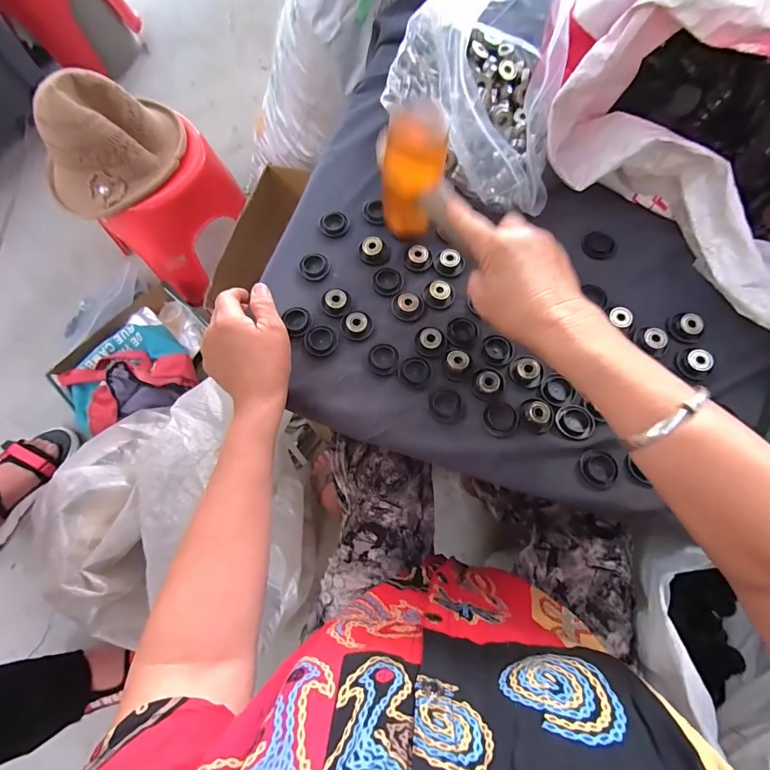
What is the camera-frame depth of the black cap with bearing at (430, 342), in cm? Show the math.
Opposite edges: (430, 326), (430, 357)
Actual size across the line of sight: about 3.1 cm
Apparent size = 357 - 326 = 31 px
Focal length: about 390 px
Depth = focal length * actual size / apparent size = 390 * 3.1 / 31 = 39.0 cm
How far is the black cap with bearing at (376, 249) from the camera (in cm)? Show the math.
Opposite edges: (358, 251), (390, 251)
Actual size across the line of sight: about 3.4 cm
Apparent size = 390 - 358 = 32 px
Depth = focal length * actual size / apparent size = 390 * 3.4 / 32 = 41.4 cm
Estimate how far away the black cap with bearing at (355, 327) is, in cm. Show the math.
Opposite edges: (341, 325), (372, 326)
Actual size across the line of sight: about 3.2 cm
Apparent size = sqrt((372 - 341)^2 + (326 - 325)^2) = 31 px
Depth = focal length * actual size / apparent size = 390 * 3.2 / 31 = 40.3 cm
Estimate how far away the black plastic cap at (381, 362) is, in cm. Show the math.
Opposite edges: (383, 344), (383, 376)
Actual size across the line of sight: about 3.2 cm
Apparent size = 376 - 344 = 32 px
Depth = focal length * actual size / apparent size = 390 * 3.2 / 32 = 39.0 cm
